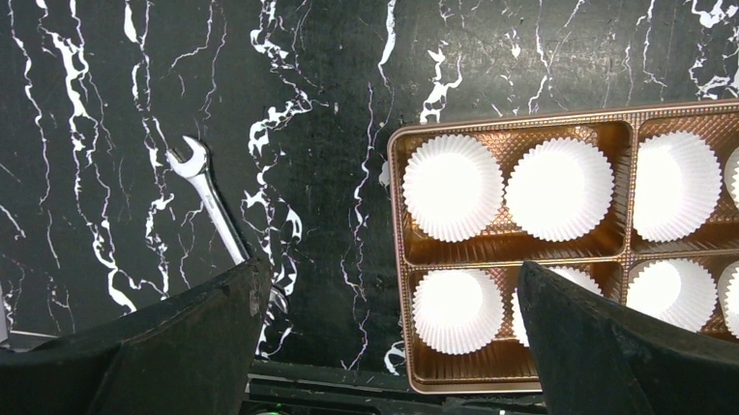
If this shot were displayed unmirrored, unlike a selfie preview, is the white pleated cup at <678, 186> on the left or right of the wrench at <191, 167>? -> right
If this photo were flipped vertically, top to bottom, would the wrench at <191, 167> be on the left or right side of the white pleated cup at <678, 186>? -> left
